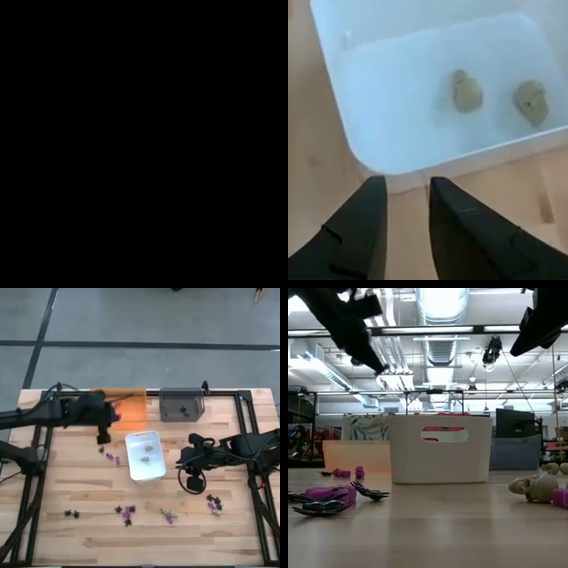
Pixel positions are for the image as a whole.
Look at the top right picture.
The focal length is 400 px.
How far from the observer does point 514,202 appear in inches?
11.52

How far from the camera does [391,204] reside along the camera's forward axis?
10.94 inches

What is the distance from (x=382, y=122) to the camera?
0.295 m

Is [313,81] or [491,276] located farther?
[313,81]

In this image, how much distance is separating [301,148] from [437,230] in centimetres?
20.8

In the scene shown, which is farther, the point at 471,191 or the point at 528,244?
the point at 471,191

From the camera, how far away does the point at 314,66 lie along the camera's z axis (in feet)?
1.005

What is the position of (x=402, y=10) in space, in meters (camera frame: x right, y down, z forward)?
(-0.020, -0.097, 0.295)

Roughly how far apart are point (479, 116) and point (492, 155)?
0.206 ft

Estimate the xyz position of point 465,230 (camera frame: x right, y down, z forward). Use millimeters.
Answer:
(7, 17, 79)

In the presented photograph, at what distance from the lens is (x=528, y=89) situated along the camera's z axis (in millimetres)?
308

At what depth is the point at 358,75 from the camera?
30.5cm

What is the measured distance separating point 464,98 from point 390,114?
5.6 cm

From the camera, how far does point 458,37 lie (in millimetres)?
330

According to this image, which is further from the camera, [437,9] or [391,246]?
[437,9]

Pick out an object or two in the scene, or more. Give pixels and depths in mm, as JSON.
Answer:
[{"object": "white tray", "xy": [358, 26], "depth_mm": 293}]

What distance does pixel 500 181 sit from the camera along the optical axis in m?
0.296
